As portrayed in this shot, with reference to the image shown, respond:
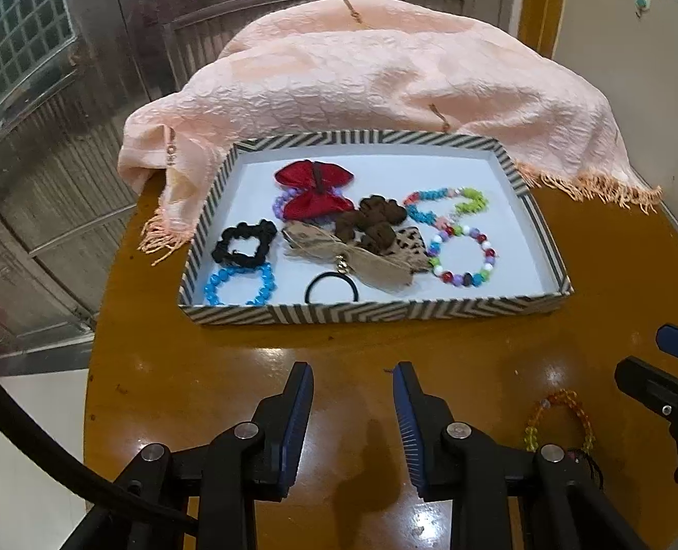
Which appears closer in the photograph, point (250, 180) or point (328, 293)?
point (328, 293)

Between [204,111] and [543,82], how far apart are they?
0.429 metres

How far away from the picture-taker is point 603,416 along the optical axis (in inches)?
6.96

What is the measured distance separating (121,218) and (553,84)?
1.026m

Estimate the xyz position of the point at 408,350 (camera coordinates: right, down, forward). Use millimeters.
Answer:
(53, 58, 235)

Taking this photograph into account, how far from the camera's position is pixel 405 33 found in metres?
0.376

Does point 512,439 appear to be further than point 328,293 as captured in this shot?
No

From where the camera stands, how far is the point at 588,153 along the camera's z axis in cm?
32.5

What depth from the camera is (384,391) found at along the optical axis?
8.56 inches

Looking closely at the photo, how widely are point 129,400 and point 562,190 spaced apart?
0.555 m

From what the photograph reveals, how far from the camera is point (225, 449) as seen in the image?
67mm

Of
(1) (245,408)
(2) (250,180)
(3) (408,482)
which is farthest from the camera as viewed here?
(2) (250,180)

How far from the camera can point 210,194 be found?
29.9 centimetres

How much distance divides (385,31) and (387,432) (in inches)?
20.55

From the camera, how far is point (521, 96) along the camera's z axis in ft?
1.001

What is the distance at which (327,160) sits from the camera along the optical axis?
0.366 m

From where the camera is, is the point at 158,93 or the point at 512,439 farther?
the point at 158,93

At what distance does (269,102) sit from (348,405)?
319 mm

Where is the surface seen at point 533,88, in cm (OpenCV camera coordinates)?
(23.8, -23.9, 28.9)

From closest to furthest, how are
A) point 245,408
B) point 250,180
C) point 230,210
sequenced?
point 245,408 → point 230,210 → point 250,180

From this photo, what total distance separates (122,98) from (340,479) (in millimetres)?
781

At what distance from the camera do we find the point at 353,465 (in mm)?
188

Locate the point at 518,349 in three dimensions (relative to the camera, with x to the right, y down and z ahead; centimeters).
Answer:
(14.8, 6.0, 22.5)
